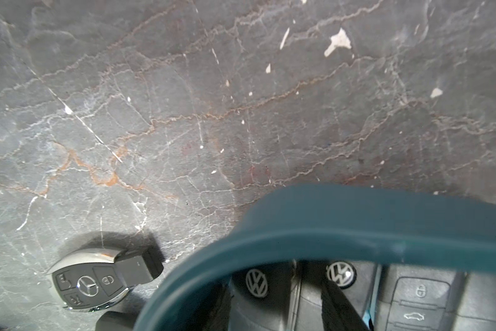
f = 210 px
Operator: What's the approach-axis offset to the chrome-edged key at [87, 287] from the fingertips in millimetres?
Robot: Around 18 millimetres
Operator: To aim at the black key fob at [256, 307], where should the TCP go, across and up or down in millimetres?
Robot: Left by 8 millimetres, down by 3 millimetres
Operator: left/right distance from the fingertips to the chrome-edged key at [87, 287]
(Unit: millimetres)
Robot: Left by 107 millimetres
